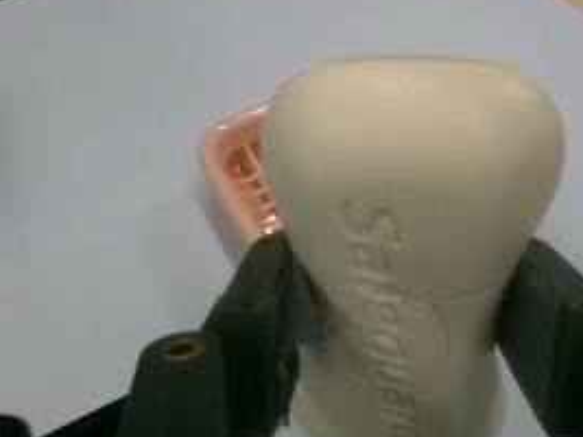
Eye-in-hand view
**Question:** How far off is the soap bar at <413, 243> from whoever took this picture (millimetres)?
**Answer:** 74 millimetres.

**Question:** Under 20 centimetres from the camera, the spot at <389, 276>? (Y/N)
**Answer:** Y.

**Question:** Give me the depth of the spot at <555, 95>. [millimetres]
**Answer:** 261 millimetres.

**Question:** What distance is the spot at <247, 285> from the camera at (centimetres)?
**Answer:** 8.1 centimetres.

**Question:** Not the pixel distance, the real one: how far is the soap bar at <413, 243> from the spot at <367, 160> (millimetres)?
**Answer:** 15 millimetres.

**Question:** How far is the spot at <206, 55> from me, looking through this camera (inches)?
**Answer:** 12.6 inches.

